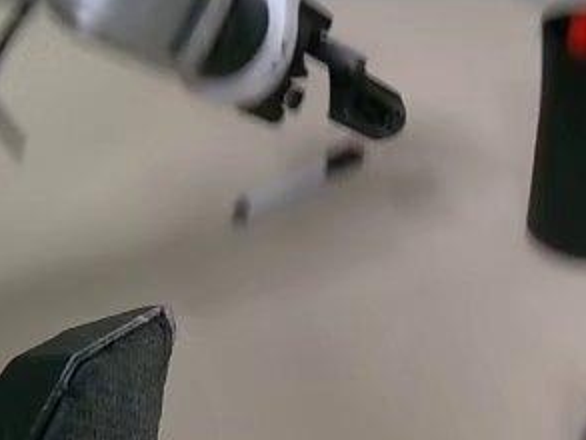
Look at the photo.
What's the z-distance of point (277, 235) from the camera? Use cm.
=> Looks like 40.9 cm.
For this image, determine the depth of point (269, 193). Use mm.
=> Its depth is about 438 mm.
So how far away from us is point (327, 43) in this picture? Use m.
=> Roughly 0.397 m.
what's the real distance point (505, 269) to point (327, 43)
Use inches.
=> About 5.6 in, straight-line.
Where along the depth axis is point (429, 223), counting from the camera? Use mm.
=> Depth: 426 mm.
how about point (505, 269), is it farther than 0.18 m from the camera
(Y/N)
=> Y
